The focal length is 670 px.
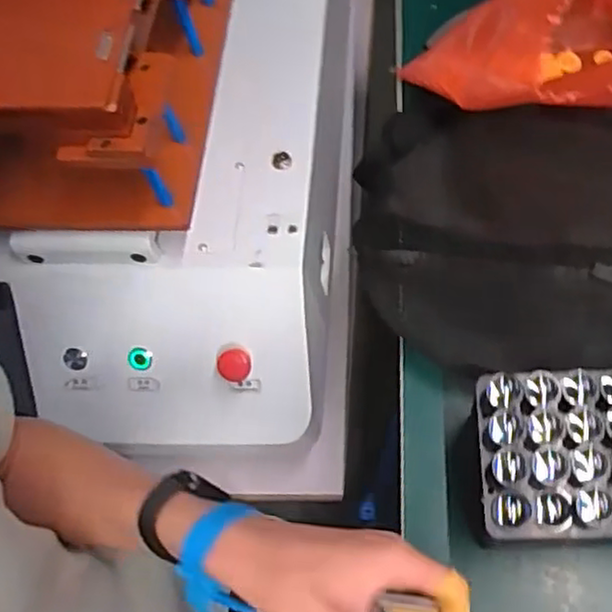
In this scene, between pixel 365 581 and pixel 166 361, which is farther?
pixel 166 361

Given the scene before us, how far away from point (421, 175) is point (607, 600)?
34.2 centimetres

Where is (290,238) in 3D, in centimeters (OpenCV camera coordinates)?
(-1.1, -5.9, 60.3)

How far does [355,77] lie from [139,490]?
2.234 feet

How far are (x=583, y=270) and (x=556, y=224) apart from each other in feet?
0.14

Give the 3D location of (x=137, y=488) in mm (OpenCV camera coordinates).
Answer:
(-107, 119, 454)

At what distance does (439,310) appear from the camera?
0.51m

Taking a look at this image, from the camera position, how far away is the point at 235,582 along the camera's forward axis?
377mm

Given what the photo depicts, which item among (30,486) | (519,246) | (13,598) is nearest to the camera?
(13,598)

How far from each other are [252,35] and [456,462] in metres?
0.53

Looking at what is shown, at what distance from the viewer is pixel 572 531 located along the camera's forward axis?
1.227 ft

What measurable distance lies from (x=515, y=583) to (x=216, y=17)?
1.873ft

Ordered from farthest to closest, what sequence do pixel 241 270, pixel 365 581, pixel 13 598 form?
pixel 241 270 > pixel 365 581 > pixel 13 598

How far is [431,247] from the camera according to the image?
0.54 metres

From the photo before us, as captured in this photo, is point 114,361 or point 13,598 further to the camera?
point 114,361

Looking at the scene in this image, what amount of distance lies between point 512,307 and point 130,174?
0.32 m

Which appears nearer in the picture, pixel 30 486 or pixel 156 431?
pixel 30 486

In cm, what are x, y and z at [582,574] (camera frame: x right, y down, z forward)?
(18.6, 18.1, 42.7)

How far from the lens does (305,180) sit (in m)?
0.63

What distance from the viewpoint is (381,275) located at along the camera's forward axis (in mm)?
535

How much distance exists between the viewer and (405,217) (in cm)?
53.7

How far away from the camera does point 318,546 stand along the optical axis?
382mm

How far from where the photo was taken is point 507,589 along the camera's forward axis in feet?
1.41
